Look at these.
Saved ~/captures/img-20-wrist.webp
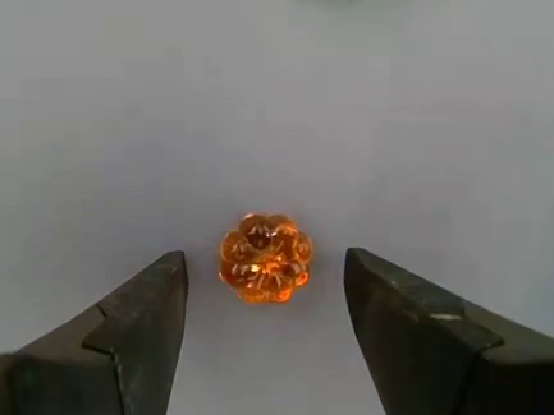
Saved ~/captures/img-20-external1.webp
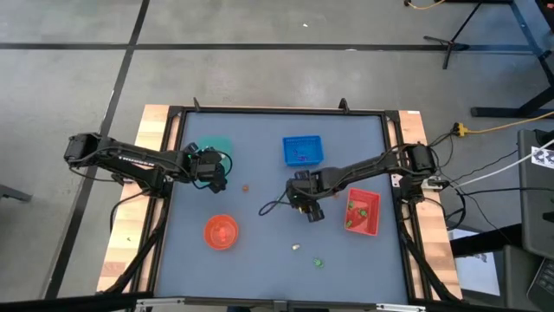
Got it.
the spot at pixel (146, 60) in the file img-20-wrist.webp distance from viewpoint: 93 mm
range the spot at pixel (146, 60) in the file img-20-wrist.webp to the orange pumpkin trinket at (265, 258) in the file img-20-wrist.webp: 54 mm
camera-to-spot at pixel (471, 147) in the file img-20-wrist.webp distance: 116 mm
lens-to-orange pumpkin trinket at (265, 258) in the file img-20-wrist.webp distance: 100 mm
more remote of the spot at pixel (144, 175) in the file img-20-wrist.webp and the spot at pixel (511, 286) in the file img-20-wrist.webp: the spot at pixel (511, 286) in the file img-20-wrist.webp
